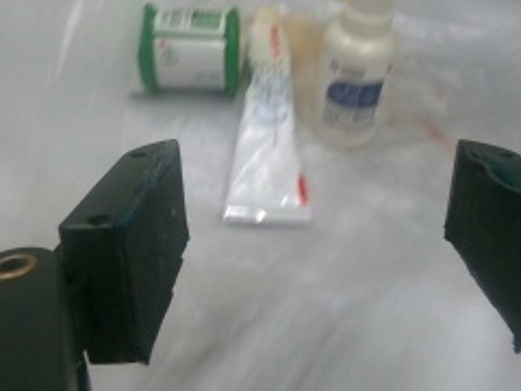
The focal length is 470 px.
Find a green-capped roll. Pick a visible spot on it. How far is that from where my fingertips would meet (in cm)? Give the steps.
Where the fingertips would meet: pixel (314, 186), depth ≈ 10.8 cm
Green-capped roll: pixel (189, 48), depth ≈ 20.8 cm
Ahead = object depth - fingertip depth = 20.8 - 10.8 = 10.0 cm
Right of the fingertips ≈ -5.1 cm
Down from the fingertips ≈ -6.5 cm
Distance = √(ahead² + right² + down²) = √(10.0² + (-5.1)² + (-6.5)²) = 13.0 cm
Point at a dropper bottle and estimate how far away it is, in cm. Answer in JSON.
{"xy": [357, 61], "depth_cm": 18.5}
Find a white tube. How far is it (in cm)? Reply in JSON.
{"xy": [268, 150], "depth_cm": 20.3}
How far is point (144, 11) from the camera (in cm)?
20.8
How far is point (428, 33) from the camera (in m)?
0.285
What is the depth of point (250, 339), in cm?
15.8
